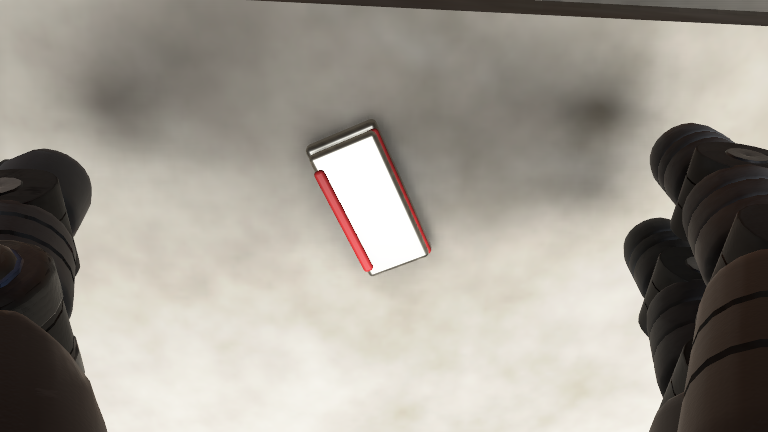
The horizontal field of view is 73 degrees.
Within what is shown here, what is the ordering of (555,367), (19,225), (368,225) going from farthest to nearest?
(555,367) → (368,225) → (19,225)

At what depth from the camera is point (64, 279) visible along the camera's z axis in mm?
104

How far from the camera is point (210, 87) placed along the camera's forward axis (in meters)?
0.183

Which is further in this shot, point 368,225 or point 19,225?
point 368,225

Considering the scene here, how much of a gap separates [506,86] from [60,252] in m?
0.145

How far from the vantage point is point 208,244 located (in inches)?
8.36

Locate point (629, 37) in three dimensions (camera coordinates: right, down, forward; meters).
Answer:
(0.084, -0.061, 0.179)

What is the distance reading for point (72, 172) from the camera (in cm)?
14.1

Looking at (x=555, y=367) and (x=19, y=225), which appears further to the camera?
(x=555, y=367)

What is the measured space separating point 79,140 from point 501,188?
0.159 meters

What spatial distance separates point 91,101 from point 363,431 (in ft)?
0.636

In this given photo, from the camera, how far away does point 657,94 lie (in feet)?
0.620

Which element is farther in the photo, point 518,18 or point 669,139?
point 518,18

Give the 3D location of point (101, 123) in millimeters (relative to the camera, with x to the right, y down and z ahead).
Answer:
(-102, -33, 188)

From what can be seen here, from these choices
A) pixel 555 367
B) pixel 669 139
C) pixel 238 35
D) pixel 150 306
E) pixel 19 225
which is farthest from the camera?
pixel 555 367

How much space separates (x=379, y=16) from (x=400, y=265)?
0.303 ft

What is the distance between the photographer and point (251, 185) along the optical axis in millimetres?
201

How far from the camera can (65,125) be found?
0.188m

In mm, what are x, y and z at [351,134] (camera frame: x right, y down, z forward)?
(-12, -29, 186)

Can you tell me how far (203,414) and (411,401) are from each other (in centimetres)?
10.2

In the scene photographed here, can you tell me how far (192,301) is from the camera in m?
0.225

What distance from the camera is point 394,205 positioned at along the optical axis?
0.637 feet

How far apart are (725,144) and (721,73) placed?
2.98 inches
